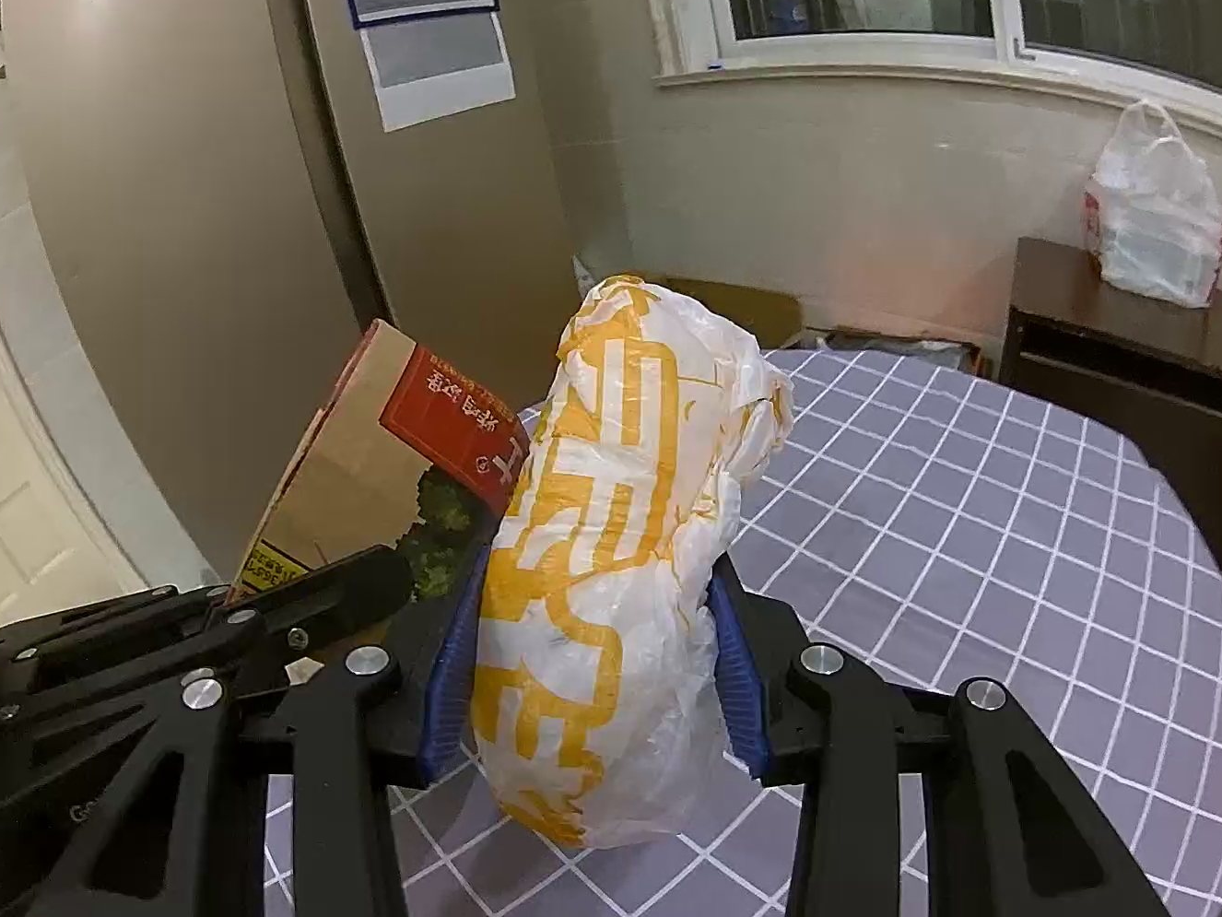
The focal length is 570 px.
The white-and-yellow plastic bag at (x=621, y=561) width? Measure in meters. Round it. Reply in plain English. Edge to edge, the white-and-yellow plastic bag at (x=621, y=561) spans 0.04 metres.
